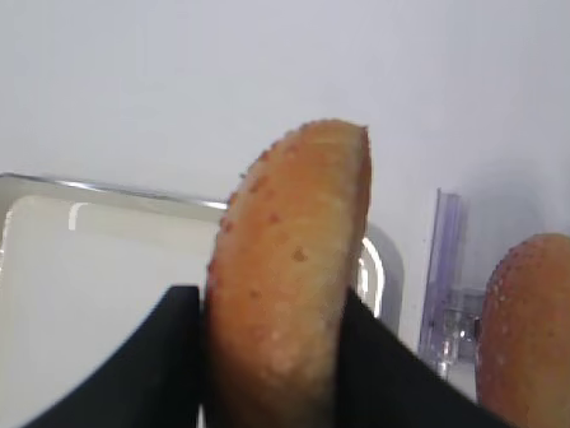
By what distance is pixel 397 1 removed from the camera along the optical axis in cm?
34.2

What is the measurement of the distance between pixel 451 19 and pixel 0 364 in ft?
1.108

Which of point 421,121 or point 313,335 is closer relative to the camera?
point 313,335

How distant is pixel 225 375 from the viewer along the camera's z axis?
0.334ft

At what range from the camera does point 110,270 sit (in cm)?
37.5

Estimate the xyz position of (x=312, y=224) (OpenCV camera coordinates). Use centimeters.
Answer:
(0.4, 0.2, 10.2)

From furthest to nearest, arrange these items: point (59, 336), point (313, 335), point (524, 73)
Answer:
1. point (59, 336)
2. point (524, 73)
3. point (313, 335)

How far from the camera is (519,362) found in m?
0.230

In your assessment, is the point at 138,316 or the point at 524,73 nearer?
the point at 524,73

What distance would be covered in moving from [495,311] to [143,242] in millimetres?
209

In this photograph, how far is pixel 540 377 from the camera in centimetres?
22.5

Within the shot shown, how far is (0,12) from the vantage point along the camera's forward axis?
0.410 meters

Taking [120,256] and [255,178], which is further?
[120,256]

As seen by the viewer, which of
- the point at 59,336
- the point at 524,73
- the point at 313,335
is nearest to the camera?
the point at 313,335

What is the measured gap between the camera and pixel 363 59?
0.345 metres

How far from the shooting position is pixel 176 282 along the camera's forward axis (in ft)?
1.193

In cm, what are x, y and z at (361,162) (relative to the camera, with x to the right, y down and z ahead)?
(1.4, -1.0, 11.5)

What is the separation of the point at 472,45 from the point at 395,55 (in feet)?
0.131

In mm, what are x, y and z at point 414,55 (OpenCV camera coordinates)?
(70, -86, 338)

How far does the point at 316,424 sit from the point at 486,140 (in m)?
0.256

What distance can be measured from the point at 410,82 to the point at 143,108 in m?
0.161

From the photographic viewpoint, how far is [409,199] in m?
0.334

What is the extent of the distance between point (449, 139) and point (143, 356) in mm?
270
